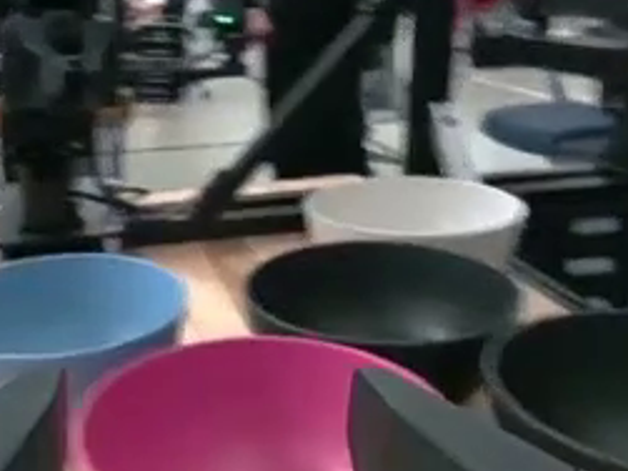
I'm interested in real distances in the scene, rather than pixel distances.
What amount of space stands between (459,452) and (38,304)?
0.476 m

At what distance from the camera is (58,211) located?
2.397 ft

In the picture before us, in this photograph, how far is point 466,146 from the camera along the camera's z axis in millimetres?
823

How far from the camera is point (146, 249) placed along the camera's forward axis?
2.477 ft

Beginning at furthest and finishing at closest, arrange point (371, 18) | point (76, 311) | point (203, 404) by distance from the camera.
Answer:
point (371, 18) → point (76, 311) → point (203, 404)

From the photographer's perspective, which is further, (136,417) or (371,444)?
(136,417)

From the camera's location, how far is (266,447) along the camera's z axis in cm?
40.1

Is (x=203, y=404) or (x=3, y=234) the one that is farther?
(x=3, y=234)

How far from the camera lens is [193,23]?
0.585 m

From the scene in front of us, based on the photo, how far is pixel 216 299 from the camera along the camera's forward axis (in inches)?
25.38

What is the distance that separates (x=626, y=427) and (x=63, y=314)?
0.330m

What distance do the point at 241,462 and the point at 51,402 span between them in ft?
1.052

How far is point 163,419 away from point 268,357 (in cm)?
6.1

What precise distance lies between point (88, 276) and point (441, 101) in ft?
1.393

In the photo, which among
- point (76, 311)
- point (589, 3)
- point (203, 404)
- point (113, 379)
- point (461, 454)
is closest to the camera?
point (461, 454)

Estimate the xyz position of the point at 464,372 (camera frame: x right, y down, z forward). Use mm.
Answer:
(72, 69, 428)

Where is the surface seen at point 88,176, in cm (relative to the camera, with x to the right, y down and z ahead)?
(-21.6, -5.7, 75.7)

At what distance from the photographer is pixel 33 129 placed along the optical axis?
2.295ft

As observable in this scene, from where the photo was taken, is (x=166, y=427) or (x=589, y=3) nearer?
(x=166, y=427)

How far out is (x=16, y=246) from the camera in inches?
27.68

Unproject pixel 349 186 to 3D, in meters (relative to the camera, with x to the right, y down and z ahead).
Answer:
(0.024, -0.039, 0.671)

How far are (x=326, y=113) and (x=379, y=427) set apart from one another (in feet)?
2.380

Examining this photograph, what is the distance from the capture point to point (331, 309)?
1.752 ft
